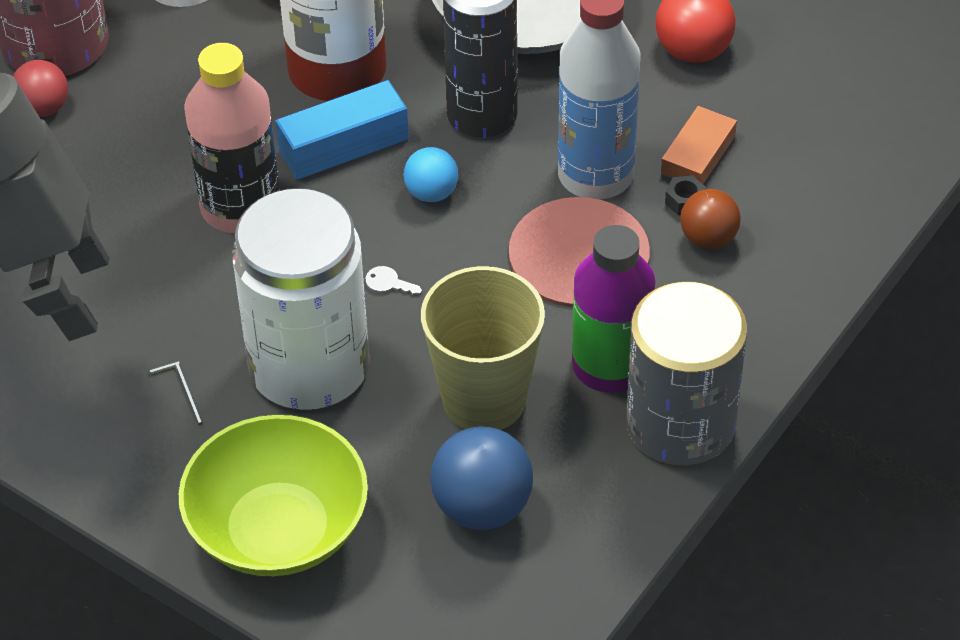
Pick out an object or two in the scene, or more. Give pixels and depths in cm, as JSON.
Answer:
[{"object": "can", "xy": [685, 373], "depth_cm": 152.7}, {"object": "block", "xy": [342, 129], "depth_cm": 175.9}]

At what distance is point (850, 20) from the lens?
1.87 m

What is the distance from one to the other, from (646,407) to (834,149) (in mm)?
323

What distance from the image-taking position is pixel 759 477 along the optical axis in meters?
2.44

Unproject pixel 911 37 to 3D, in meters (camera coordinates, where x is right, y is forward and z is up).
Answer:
(0.333, 1.862, 0.218)

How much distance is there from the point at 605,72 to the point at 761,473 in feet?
2.86

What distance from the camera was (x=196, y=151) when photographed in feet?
5.55

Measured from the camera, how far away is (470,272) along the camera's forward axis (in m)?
1.60

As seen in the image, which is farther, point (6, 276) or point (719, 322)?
point (6, 276)

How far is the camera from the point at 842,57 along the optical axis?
1.85m

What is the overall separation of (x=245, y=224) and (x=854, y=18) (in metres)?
0.57

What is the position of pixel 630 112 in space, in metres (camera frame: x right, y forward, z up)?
(0.106, 1.704, 0.147)

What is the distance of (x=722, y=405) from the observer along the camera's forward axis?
5.135 ft

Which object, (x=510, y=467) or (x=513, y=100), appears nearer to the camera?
(x=510, y=467)

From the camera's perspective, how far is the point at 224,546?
156.1cm

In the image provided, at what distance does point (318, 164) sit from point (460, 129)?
0.361 ft

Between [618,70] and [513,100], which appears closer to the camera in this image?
[618,70]

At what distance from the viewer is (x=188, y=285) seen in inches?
67.46
